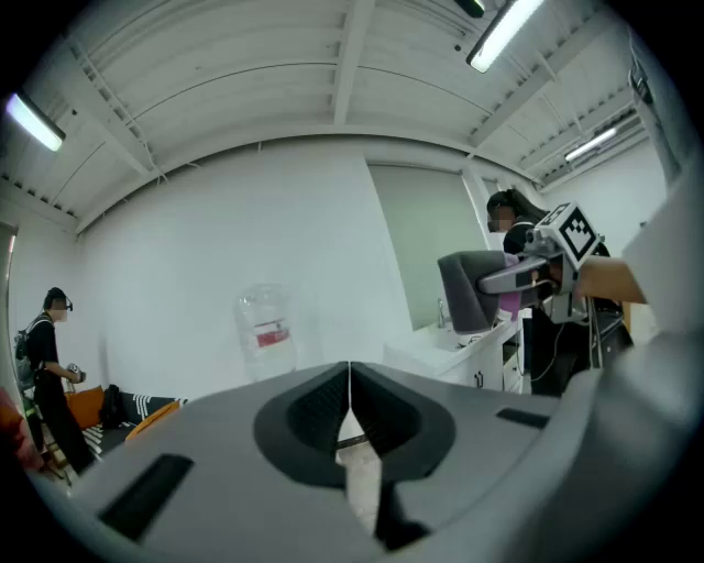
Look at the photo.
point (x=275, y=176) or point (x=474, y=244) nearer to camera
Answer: point (x=275, y=176)
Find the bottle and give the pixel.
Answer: (x=264, y=330)
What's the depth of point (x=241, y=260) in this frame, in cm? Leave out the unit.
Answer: 106.4
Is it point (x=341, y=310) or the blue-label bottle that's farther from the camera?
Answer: Not in view.
